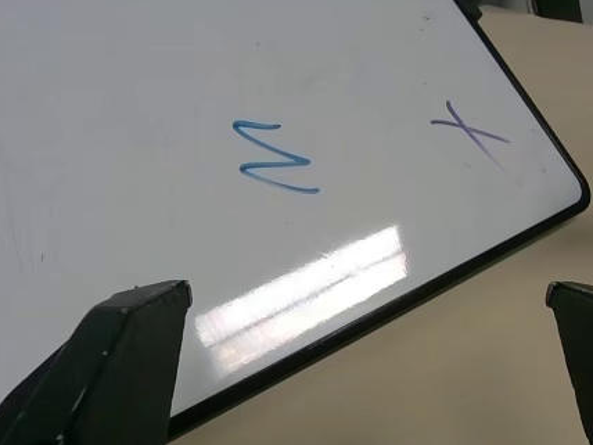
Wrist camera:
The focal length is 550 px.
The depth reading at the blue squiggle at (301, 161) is 198 mm.
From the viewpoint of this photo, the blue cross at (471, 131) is 234 mm away.
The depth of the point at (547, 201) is 233 mm.
